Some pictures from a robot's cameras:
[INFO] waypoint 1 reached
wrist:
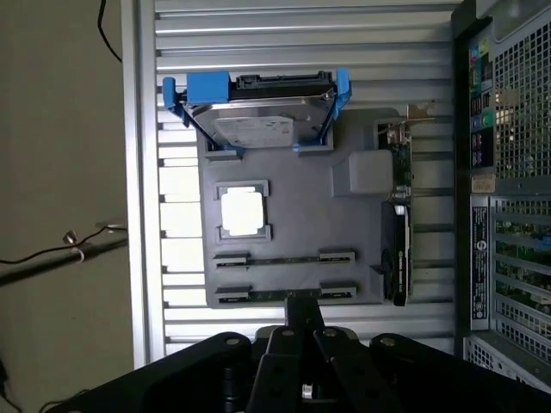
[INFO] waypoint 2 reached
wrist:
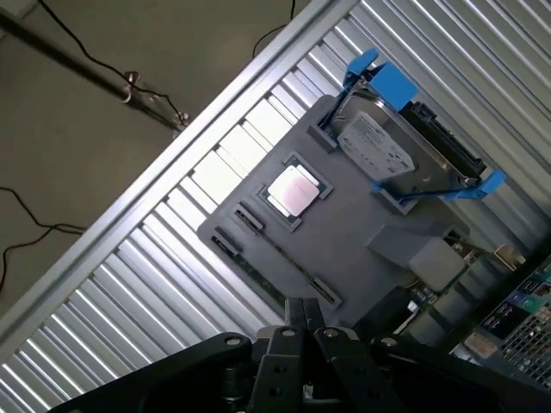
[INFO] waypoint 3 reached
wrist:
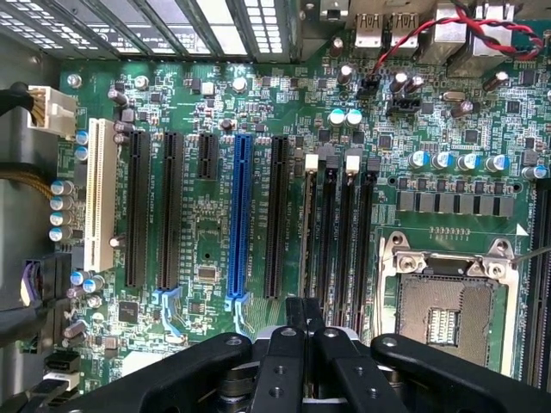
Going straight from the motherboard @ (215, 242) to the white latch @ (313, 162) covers 73 millimetres.
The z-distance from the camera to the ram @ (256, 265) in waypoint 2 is 362 millimetres.
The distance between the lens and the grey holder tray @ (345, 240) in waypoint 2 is 360 millimetres.
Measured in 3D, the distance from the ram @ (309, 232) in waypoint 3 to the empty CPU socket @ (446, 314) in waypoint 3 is 88 millimetres.
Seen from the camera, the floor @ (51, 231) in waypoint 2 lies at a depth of 1215 millimetres.
